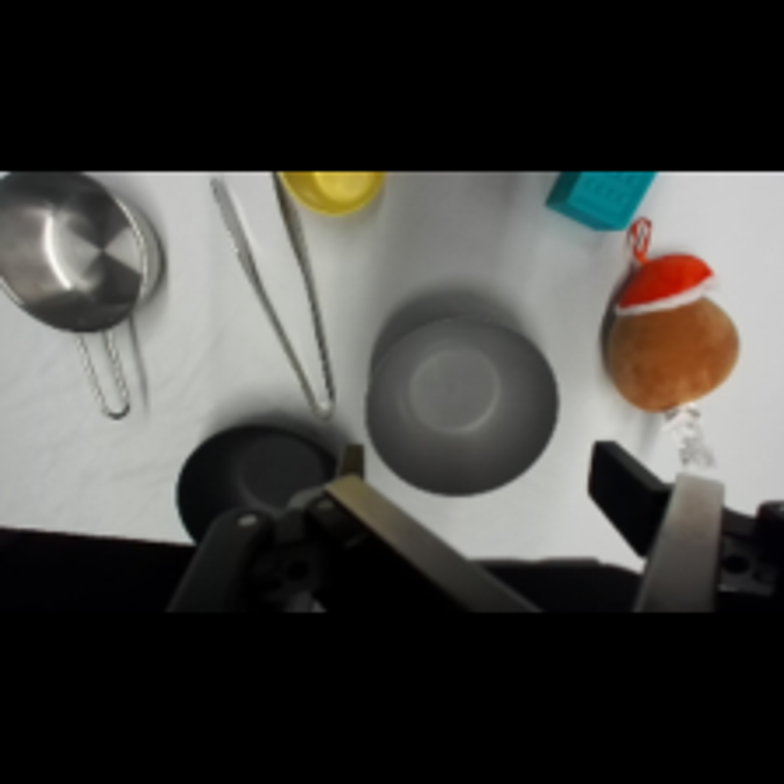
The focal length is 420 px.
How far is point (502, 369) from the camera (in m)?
0.426
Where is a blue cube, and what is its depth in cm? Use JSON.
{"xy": [596, 201], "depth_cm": 33.7}
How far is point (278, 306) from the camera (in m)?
0.411
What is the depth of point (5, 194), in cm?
34.0
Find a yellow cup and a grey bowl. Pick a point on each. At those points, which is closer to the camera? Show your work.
Yellow cup: pixel (337, 194), depth ≈ 37.6 cm
Grey bowl: pixel (460, 407), depth ≈ 44.4 cm
Comparison: 37.6 < 44.4
Closer to the camera: yellow cup
